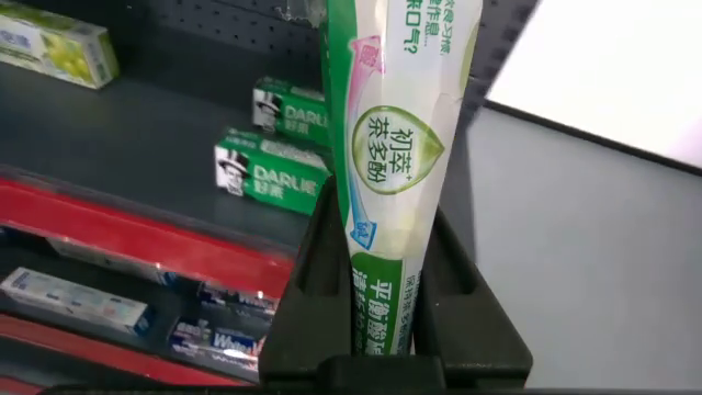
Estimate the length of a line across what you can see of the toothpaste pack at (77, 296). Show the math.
True size: about 5.6 cm
Edge pixels: (72, 316), (81, 285)
Size in the image = sqrt((81 - 72)^2 + (316 - 285)^2) = 32 px
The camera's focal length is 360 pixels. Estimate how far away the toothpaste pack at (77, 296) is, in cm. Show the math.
Distance from the camera = focal length * true size / size in the image = 360 * 5.6 / 32 = 63.0 cm
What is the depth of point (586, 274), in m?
1.540
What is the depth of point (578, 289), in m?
1.494
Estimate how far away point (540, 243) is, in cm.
159.4
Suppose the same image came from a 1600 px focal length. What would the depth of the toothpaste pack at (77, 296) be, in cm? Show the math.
Distance from the camera = focal length * true size / size in the image = 1600 * 5.6 / 32 = 280.0 cm
